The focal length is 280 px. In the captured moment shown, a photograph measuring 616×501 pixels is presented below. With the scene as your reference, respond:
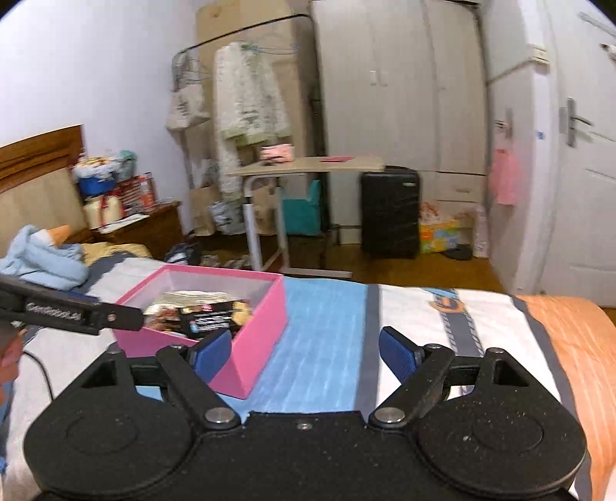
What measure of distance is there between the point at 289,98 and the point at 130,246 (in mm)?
1324

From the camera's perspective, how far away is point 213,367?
0.11 meters

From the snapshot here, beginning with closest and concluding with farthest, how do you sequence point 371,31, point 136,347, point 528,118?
point 136,347 → point 528,118 → point 371,31

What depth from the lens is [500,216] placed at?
1.36 meters

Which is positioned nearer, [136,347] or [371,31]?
[136,347]

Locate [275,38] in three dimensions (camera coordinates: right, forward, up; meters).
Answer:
(-0.185, 1.413, 1.485)

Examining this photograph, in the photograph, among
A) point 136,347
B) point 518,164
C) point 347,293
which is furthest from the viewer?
point 518,164

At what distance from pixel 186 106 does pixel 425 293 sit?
177.2 cm

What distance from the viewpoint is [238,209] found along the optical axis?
1.78 m

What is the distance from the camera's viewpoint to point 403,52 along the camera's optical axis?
128.1 cm

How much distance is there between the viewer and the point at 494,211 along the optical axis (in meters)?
1.45

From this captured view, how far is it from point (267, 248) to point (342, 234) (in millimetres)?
513

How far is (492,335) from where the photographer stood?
1.419 feet

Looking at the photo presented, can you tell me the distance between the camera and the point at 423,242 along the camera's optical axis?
169.9cm

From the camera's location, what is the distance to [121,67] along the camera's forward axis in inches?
43.68

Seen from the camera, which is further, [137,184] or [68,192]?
[137,184]

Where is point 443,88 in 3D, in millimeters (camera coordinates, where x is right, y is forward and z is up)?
(840, 1338, 1088)

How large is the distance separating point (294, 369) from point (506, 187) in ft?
4.47

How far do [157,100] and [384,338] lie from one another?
6.613 ft

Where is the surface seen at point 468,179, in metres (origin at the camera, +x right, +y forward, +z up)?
(1.058, 1.577, 0.570)

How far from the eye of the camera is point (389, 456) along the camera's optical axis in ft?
0.15

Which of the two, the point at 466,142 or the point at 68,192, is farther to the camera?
the point at 466,142

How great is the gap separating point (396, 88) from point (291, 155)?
870mm
